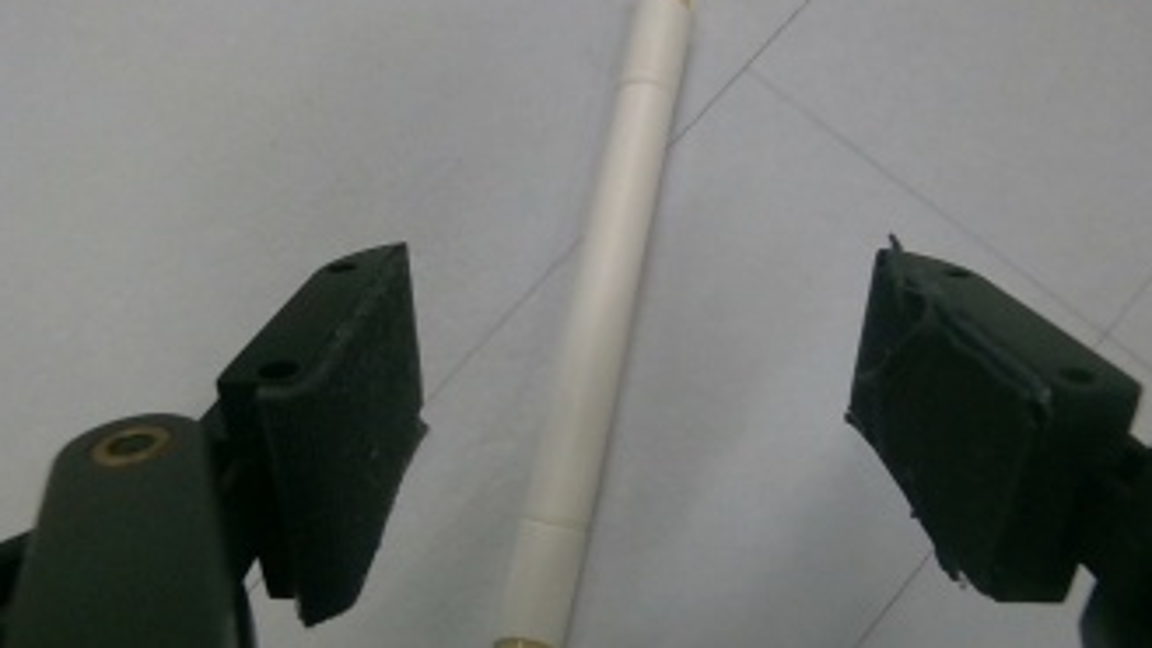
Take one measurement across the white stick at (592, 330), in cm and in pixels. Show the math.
Real size: about 1.2 cm
Edges: (565, 324), (627, 338)
Size in pixels = sqrt((627 - 565)^2 + (338 - 324)^2) = 64 px
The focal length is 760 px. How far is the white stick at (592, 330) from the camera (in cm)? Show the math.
Distance from the camera = focal length * real size / size in pixels = 760 * 1.2 / 64 = 14.2 cm
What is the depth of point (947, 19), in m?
0.17
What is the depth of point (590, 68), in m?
0.17
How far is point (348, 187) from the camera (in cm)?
16.6
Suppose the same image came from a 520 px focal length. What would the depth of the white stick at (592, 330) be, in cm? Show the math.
Distance from the camera = focal length * real size / size in pixels = 520 * 1.2 / 64 = 9.8 cm
